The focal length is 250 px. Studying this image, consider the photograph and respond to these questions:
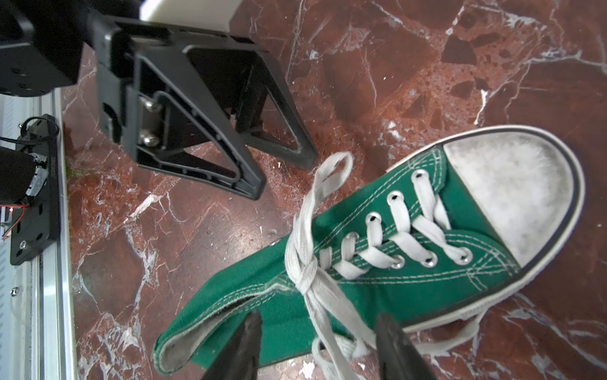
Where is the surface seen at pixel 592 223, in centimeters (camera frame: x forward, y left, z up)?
(14.2, -16.9, -1.8)

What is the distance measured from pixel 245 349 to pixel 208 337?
0.345 feet

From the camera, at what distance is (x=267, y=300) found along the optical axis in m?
0.172

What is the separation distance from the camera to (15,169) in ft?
1.063

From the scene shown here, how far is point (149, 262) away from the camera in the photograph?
26.2 centimetres

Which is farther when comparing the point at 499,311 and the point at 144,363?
the point at 144,363

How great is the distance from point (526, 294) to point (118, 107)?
9.84 inches

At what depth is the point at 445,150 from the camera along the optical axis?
14.6cm

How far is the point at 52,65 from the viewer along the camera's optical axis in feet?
0.575

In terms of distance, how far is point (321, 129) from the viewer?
22.4cm

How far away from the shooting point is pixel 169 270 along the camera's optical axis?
25.0 cm

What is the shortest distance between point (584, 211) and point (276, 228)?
0.671ft

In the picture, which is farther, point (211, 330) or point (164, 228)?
point (164, 228)

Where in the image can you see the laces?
(404, 240)

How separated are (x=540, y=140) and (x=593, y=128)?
6.5cm

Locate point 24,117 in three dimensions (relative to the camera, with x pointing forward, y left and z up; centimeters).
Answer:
(43.4, 45.4, 11.2)

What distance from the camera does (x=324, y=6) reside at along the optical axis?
258 millimetres
